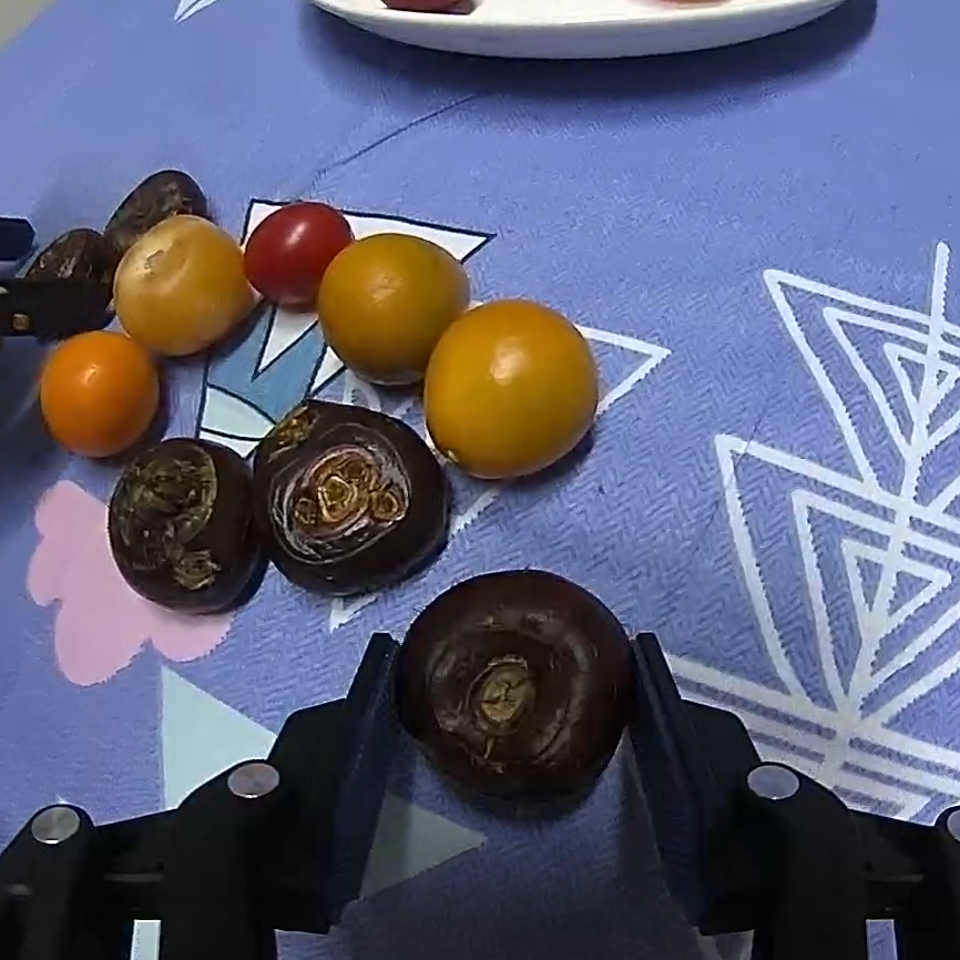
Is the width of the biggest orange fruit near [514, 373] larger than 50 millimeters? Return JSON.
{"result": false}

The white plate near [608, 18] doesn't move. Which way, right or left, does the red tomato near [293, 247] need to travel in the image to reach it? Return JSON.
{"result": "right"}

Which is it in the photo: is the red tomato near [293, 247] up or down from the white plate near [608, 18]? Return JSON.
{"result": "down"}

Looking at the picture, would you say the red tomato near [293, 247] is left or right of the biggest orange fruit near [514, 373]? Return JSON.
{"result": "left"}

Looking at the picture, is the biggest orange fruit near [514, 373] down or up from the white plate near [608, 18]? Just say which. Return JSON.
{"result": "down"}

